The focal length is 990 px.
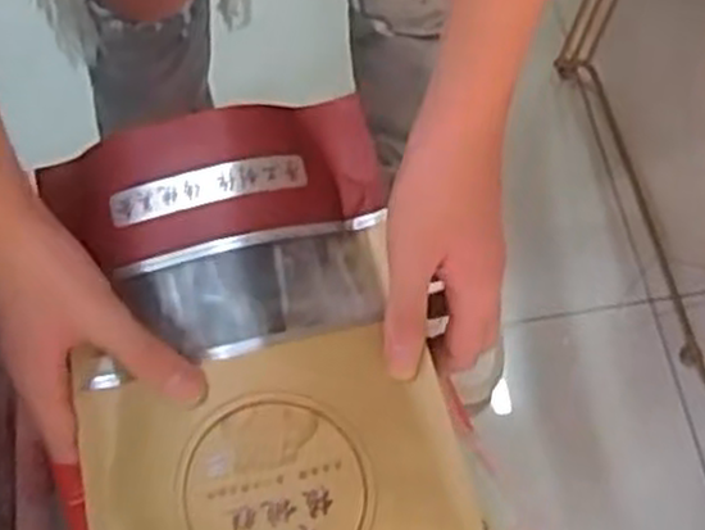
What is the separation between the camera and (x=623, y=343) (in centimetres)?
114.6

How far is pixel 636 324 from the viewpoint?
1150mm

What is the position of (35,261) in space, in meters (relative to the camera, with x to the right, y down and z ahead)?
(-0.149, -0.002, 0.463)

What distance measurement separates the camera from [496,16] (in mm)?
444

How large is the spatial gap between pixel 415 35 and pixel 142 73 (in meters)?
0.235

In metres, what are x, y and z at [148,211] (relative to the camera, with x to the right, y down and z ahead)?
(-0.104, -0.027, 0.499)

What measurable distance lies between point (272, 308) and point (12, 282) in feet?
0.414

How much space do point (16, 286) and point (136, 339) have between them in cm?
6.2

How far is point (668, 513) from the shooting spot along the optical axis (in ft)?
3.527

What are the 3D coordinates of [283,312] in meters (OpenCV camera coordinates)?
(-0.035, 0.024, 0.501)

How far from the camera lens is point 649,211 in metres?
1.189

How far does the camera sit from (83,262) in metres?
0.475

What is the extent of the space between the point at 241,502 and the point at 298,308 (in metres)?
0.099

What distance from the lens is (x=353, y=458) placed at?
49.1 centimetres

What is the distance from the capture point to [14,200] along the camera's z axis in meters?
0.455

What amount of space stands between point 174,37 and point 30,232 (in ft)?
1.369

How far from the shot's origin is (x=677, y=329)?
1136mm

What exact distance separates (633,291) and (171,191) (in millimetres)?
788
